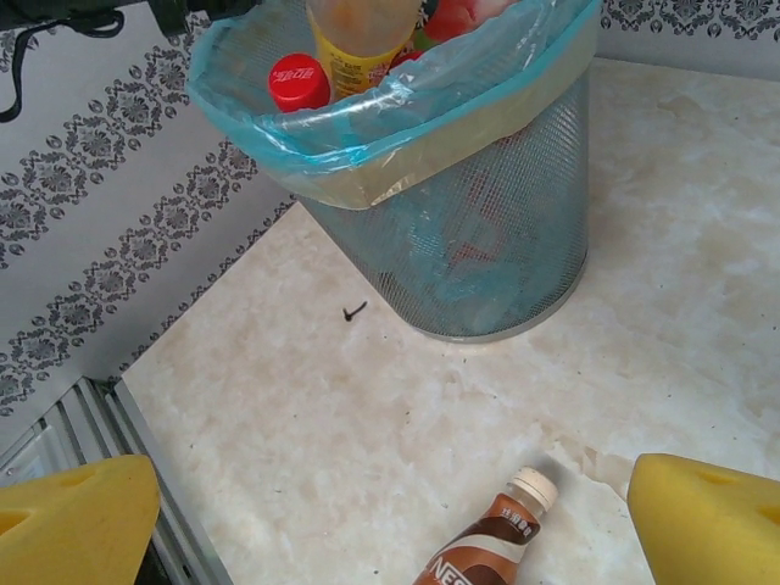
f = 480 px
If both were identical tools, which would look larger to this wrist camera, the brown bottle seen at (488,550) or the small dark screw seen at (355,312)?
the brown bottle
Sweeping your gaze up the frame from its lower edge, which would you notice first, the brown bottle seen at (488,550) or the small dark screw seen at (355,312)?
the brown bottle
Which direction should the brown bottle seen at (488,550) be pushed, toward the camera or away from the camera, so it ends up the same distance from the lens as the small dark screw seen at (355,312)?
away from the camera
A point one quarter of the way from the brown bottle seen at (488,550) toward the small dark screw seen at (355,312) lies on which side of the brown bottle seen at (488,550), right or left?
left
